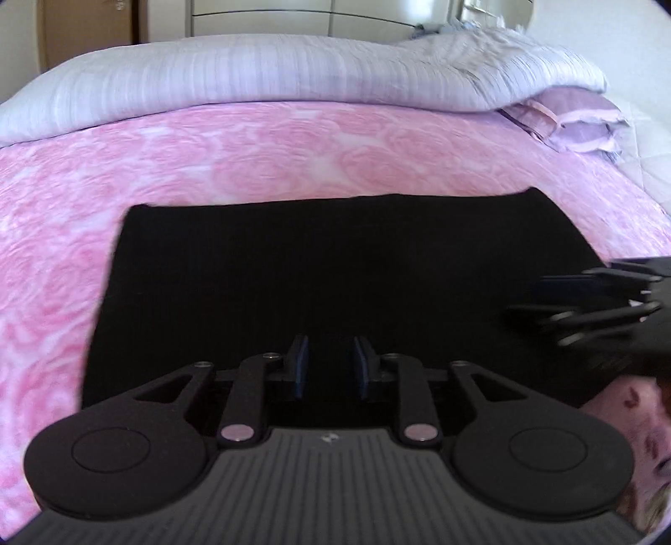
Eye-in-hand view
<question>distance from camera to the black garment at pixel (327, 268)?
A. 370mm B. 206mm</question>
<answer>B. 206mm</answer>
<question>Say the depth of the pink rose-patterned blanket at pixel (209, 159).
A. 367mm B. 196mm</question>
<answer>A. 367mm</answer>
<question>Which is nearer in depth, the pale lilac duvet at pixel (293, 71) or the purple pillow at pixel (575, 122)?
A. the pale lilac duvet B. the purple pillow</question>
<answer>A. the pale lilac duvet</answer>
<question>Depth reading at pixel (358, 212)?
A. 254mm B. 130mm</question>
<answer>A. 254mm</answer>
